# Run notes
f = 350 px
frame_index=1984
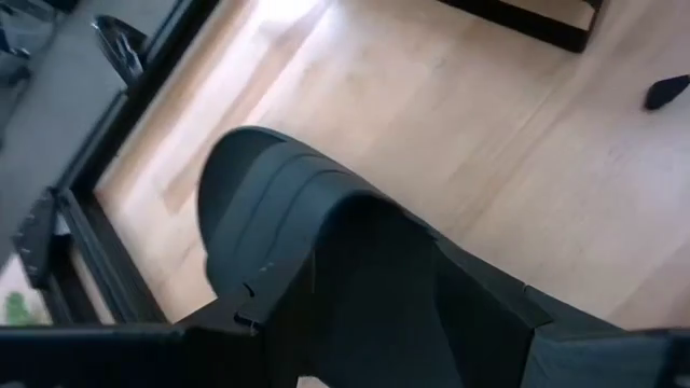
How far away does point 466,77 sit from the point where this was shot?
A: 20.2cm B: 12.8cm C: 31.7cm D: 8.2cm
A: 20.2cm
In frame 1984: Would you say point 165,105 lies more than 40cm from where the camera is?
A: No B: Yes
A: No
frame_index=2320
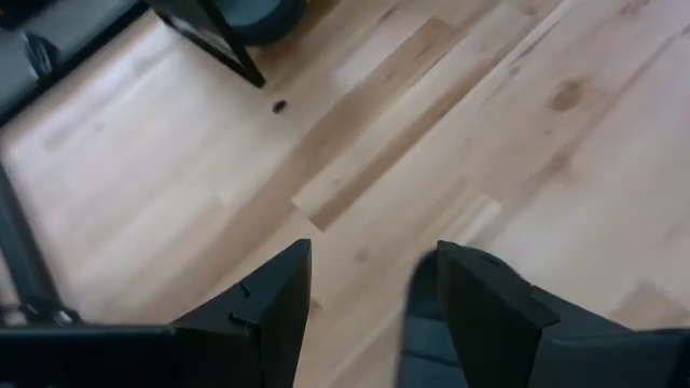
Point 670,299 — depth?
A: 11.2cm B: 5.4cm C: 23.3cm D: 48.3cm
C: 23.3cm
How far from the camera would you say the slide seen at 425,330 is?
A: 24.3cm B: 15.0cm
A: 24.3cm
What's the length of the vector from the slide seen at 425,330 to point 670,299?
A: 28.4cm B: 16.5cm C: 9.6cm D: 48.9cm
B: 16.5cm
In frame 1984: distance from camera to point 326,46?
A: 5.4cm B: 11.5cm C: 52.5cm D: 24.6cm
D: 24.6cm
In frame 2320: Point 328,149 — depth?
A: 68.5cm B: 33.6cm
B: 33.6cm
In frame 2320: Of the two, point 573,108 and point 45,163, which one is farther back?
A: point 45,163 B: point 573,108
A: point 45,163
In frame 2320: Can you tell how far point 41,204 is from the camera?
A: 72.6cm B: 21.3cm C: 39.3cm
C: 39.3cm
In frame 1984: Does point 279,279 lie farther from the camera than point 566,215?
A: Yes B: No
B: No
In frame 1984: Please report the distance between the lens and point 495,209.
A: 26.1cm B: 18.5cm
B: 18.5cm
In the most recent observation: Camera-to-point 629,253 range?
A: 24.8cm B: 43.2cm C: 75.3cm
A: 24.8cm
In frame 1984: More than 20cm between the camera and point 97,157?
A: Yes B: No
A: Yes
